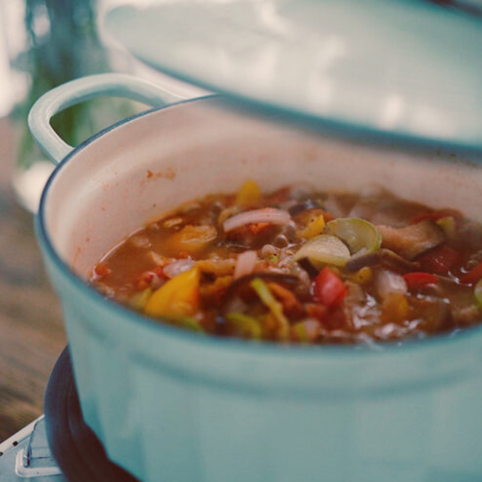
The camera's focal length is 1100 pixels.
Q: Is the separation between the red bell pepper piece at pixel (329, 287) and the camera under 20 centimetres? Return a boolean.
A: false
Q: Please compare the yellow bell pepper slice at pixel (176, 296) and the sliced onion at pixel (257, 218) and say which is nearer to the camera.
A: the yellow bell pepper slice
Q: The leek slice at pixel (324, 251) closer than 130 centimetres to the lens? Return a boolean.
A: true
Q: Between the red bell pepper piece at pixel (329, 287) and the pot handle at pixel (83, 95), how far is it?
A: 16 centimetres
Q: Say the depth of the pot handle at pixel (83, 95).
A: 57 centimetres
